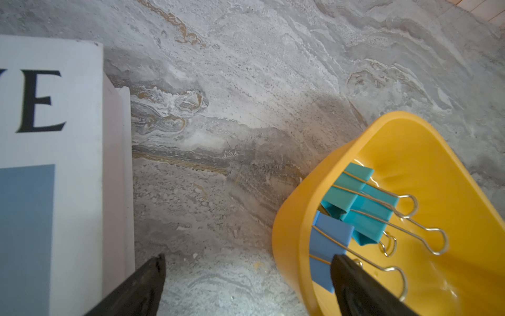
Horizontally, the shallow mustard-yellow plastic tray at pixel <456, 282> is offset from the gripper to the right.
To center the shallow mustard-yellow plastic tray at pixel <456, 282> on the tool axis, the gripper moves 208 millimetres right and 95 millimetres down.
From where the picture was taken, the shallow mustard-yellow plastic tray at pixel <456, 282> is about 177 millimetres away.
